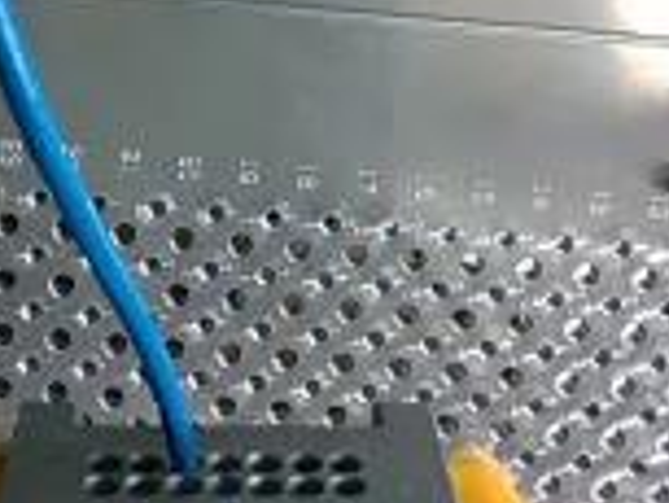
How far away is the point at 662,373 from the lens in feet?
1.56

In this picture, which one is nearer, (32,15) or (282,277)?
(32,15)

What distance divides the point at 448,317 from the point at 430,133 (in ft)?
0.21

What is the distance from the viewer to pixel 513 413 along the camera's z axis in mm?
476

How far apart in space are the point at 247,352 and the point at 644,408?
0.14 metres

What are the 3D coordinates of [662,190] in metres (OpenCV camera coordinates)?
(0.110, -0.020, 0.459)

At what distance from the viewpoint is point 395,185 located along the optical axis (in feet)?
1.47

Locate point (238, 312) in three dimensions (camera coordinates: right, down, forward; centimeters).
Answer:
(-3.3, 2.1, 45.5)

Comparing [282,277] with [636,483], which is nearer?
[282,277]

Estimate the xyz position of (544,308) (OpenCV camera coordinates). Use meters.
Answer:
(0.072, 0.020, 0.466)

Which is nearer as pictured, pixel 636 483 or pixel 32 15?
pixel 32 15

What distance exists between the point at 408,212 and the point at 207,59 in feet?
0.28

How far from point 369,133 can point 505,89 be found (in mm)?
46

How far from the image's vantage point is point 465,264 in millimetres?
463

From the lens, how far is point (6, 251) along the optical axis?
44.0cm

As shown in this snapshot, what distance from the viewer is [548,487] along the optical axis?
0.49 m

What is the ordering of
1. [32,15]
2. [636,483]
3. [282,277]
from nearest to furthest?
[32,15], [282,277], [636,483]

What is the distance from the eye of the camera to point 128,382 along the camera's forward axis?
457mm

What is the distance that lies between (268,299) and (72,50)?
0.353 ft

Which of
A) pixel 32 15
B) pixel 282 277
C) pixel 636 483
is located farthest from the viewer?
pixel 636 483

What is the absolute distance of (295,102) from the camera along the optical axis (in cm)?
43.7

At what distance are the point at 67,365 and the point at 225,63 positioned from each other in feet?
0.39

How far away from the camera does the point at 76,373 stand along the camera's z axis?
455mm
